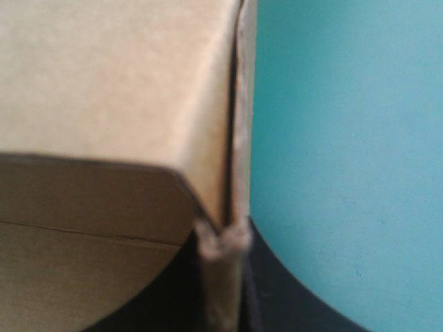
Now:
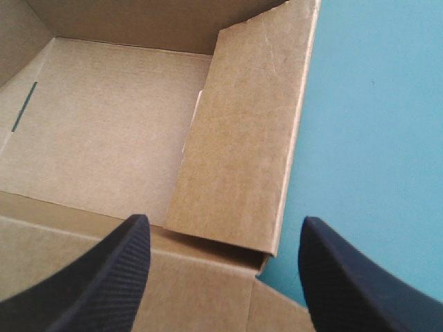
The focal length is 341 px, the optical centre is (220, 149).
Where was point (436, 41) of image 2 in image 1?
out of view
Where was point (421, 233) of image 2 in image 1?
out of view
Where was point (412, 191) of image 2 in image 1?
out of view
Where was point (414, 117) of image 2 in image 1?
out of view
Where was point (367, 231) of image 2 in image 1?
out of view
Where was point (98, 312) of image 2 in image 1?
on the gripper
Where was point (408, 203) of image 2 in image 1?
out of view
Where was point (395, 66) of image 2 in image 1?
out of view
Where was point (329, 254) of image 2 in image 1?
on the gripper
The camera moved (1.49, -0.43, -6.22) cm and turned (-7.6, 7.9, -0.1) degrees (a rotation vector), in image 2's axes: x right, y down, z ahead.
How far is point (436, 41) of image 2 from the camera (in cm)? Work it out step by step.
Match in image 1: out of view, so can't triangulate
Estimated depth ≈ 33.5 cm
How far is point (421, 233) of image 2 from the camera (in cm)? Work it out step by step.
Match in image 1: out of view, so can't triangulate
Estimated depth ≈ 27.8 cm
